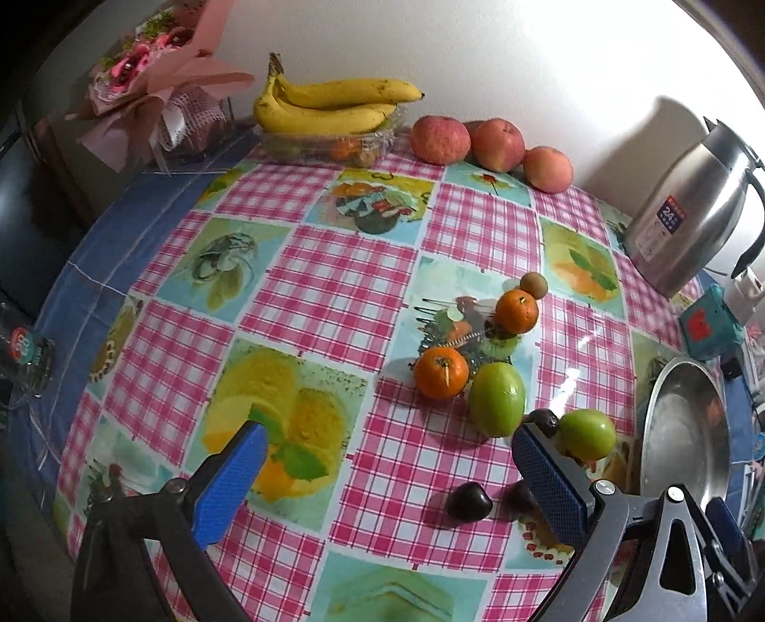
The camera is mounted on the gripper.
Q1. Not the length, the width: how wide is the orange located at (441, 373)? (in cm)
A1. 3.7 centimeters, roughly.

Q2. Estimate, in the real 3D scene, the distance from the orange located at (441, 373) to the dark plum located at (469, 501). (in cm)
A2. It comes to 8.4 centimeters.

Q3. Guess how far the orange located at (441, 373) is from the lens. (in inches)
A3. Somewhere near 7.1 inches.

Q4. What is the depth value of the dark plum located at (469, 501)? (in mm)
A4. Somewhere near 156 millimeters.

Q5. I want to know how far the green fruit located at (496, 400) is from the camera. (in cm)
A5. Depth: 17.2 centimeters.

